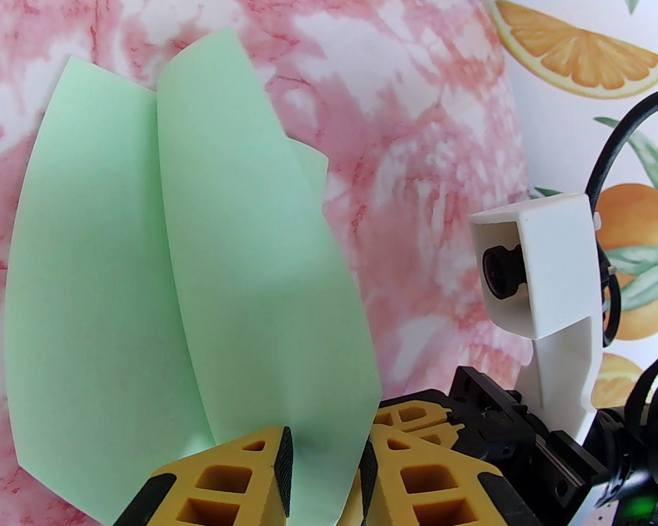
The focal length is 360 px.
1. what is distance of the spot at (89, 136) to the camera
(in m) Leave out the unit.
0.072
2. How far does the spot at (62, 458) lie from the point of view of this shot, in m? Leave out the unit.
0.062
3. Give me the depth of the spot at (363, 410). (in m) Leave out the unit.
0.081
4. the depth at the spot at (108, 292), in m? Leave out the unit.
0.078
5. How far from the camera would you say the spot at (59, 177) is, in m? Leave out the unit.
0.066
